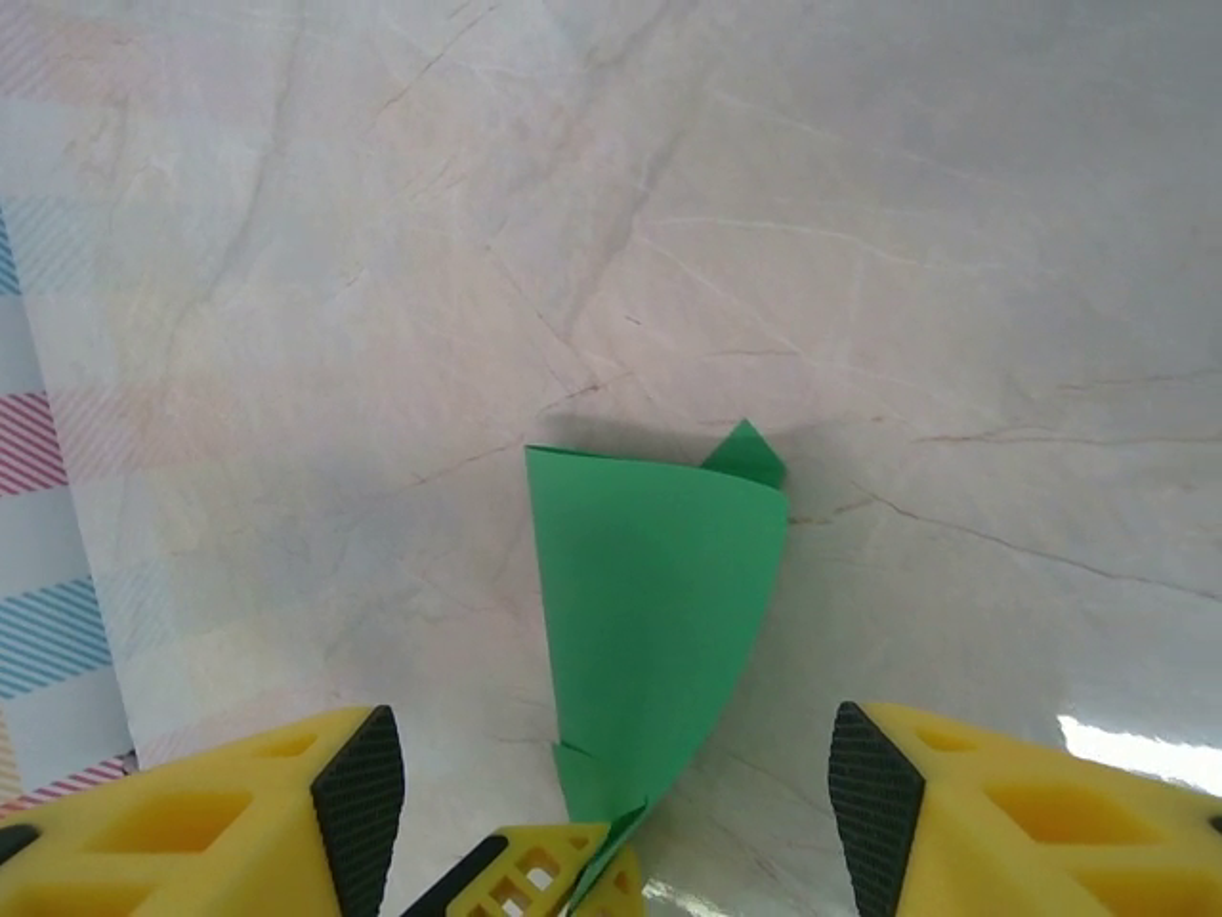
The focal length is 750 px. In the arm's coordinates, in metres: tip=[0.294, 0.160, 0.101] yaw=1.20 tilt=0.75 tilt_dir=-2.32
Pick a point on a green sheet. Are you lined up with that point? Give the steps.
Green sheet: at (659, 554)
Spot straight below the gripper: (895, 551)
Gap right in the image ≈ -0.063 m
Gap up in the image ≈ -0.014 m
Image right, in the arm's axes = (cos(yaw), sin(yaw)) = (cos(1.20), sin(1.20)) = (0.362, 0.932)
Image up, in the arm's axes = (-sin(yaw), cos(yaw)) = (-0.932, 0.362)
Move = gap right * image right + gap up * image up = -0.063 * (0.362, 0.932) + (-0.014) * (-0.932, 0.362) = (-0.010, -0.064) m
Target = tip + move = (0.294, 0.160) + (-0.010, -0.064) = (0.284, 0.096) m
Length of the move = sqrt((-0.010)^2 + (-0.064)^2) = 0.065 m
Lined up (within 0.02 m)? 0.065 >= 0.02, so no
